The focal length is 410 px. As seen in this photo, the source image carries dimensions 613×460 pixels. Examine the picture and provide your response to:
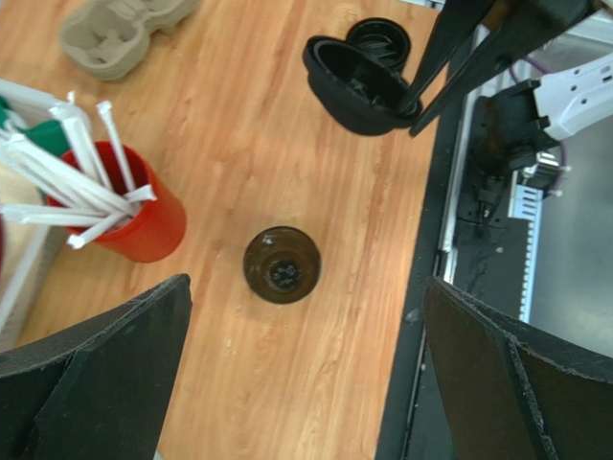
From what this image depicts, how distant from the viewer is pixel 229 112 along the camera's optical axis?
0.614 metres

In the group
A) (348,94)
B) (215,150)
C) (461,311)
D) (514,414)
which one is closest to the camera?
(514,414)

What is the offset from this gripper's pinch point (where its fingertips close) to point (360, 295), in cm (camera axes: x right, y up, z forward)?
(7.3, -6.8, 40.5)

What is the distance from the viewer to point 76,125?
1.311ft

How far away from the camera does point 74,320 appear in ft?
1.753

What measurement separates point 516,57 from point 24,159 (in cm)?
40.7

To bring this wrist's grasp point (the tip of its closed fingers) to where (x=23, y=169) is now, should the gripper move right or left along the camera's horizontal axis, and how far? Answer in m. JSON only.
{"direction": "left", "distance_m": 0.262}

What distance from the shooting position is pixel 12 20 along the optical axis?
2.095 feet

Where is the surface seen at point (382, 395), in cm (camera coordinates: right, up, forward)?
(9.7, -21.1, 52.4)

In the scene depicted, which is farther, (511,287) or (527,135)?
(511,287)

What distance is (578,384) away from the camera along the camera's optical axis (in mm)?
62

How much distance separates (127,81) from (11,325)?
1.216 feet

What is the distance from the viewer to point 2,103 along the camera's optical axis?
0.506 m

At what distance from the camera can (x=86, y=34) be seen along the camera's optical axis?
586 millimetres

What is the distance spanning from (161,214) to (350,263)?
0.826ft

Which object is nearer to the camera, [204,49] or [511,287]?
[511,287]

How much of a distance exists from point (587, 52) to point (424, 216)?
1.309 ft

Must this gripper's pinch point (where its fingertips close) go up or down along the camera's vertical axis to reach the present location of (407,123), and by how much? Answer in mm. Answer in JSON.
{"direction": "up", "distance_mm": 88}

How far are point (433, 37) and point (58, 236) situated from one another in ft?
1.682

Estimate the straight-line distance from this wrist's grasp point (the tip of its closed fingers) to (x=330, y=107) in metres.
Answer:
0.145

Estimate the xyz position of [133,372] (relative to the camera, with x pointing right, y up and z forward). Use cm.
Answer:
(-4.2, -3.4, 10.0)

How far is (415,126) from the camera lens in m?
0.270

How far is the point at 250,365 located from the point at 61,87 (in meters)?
0.492

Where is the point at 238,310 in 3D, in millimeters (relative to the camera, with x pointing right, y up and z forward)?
(-89, -106, 545)

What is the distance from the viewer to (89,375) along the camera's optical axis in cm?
8.0

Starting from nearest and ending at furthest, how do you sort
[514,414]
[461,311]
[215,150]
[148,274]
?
[514,414] < [461,311] < [148,274] < [215,150]

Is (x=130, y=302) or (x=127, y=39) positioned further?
(x=127, y=39)
